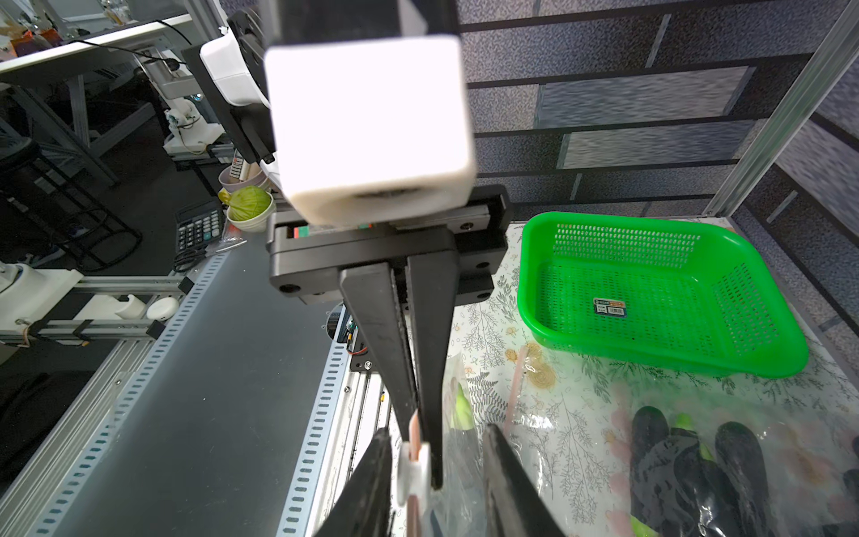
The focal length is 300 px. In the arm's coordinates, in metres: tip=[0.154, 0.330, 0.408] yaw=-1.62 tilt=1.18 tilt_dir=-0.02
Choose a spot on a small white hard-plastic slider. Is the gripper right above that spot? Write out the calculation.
Small white hard-plastic slider: at (412, 469)
Going straight down, the gripper lands at: (436, 447)
Offset right in the image: about -0.008 m
Offset up in the image: about -0.006 m
Image right, in the arm's axes = (cos(yaw), sin(yaw)) = (cos(-1.62), sin(-1.62)) = (-0.049, -0.999)
Image up, in the arm's axes = (-sin(yaw), cos(yaw)) = (0.999, -0.049)
Move = offset right * image right + offset up * image up = -0.008 * (-0.049, -0.999) + (-0.006) * (0.999, -0.049) = (-0.006, 0.008) m
Target = tip + move = (0.154, 0.330) + (-0.006, 0.008) = (0.148, 0.338) m
Distance to move = sqrt((-0.006)^2 + 0.008^2) = 0.010 m
Lined up (within 0.02 m)? 0.010 < 0.02, so yes
